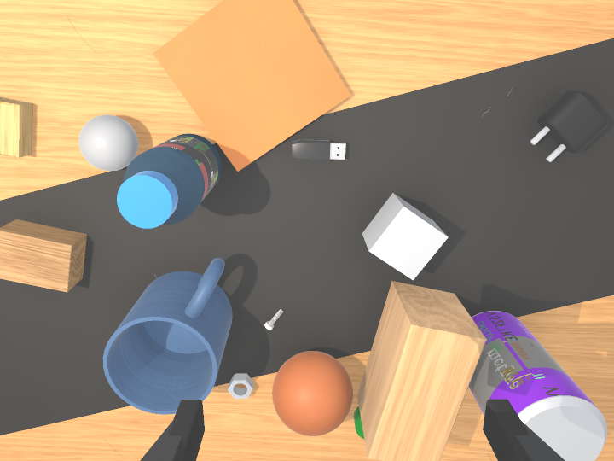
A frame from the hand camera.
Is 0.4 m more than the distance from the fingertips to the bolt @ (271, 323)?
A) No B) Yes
B) Yes
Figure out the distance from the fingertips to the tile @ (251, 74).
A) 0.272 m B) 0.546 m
A) 0.272 m
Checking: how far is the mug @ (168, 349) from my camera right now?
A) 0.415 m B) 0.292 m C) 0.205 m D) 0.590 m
A) 0.415 m
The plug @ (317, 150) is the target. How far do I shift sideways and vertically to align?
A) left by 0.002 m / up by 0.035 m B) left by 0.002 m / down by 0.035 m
A) left by 0.002 m / up by 0.035 m
